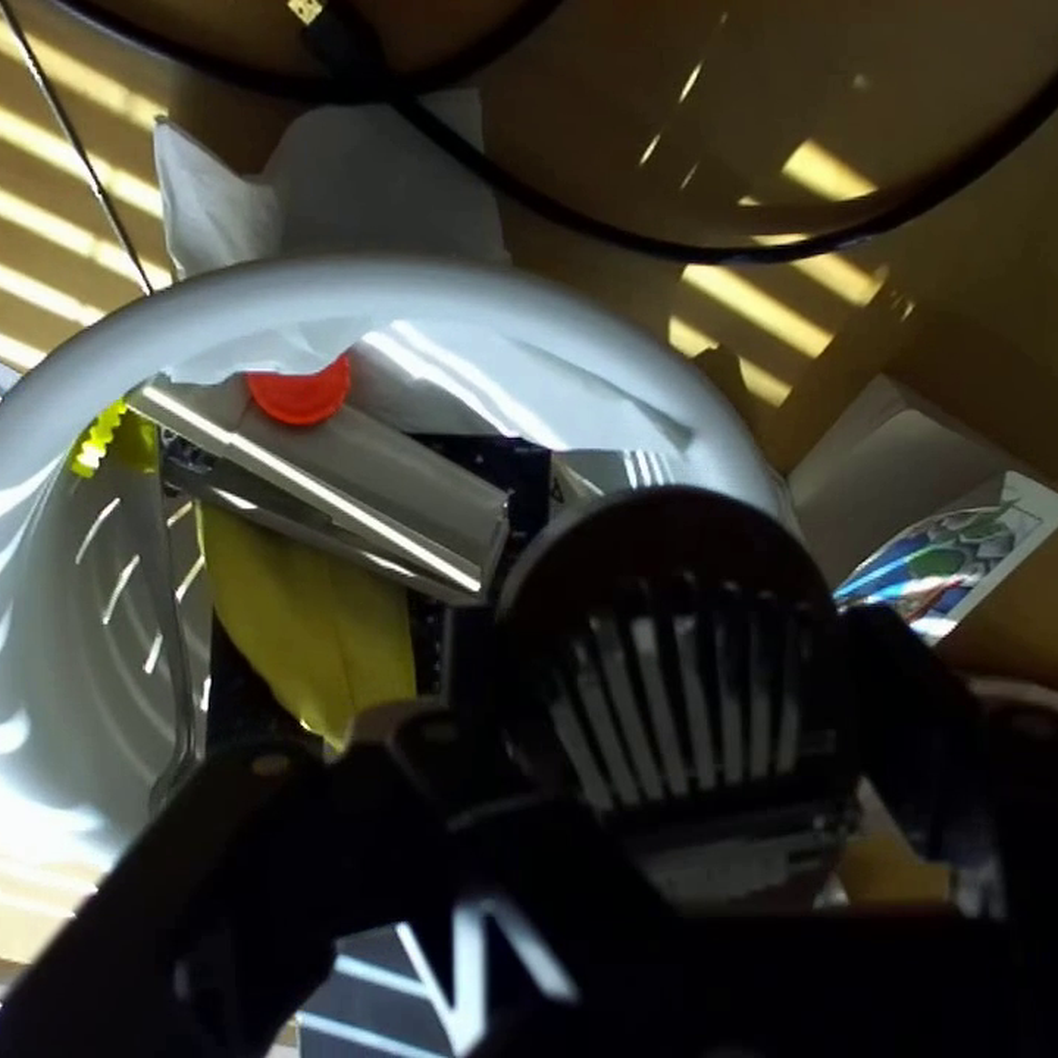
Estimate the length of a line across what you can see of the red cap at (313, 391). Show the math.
Physical size ≈ 2.9 cm
Endpoints: (258, 404), (350, 383)
Size in pixels = sqrt((350 - 258)^2 + (404 - 383)^2) = 94 px
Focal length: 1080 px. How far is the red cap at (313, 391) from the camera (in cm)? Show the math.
Depth = focal length * physical size / size in pixels = 1080 * 2.9 / 94 = 33.3 cm
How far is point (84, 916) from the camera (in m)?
0.09
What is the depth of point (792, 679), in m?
0.15
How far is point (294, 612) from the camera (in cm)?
38.4
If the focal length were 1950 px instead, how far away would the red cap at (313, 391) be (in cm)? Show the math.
Depth = focal length * physical size / size in pixels = 1950 * 2.9 / 94 = 60.2 cm
